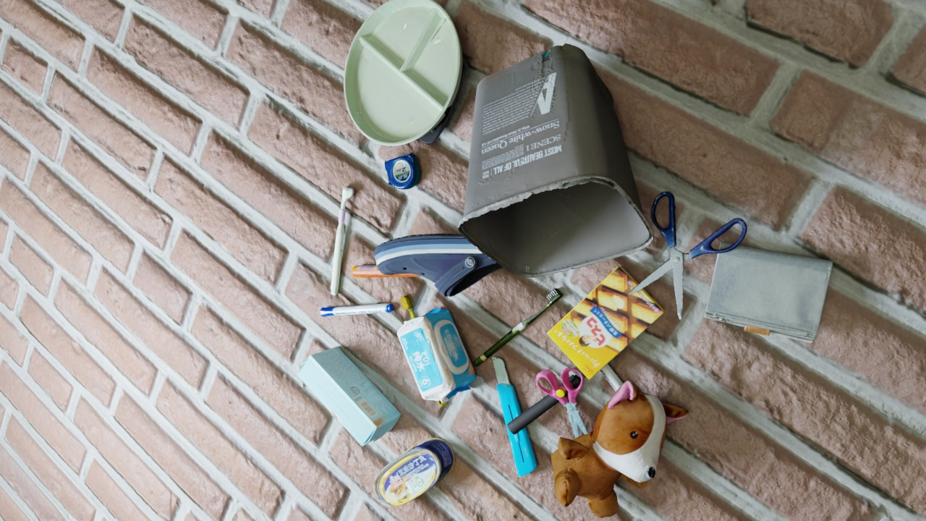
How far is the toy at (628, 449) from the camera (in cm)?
89.2
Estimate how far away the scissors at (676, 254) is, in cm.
85.8
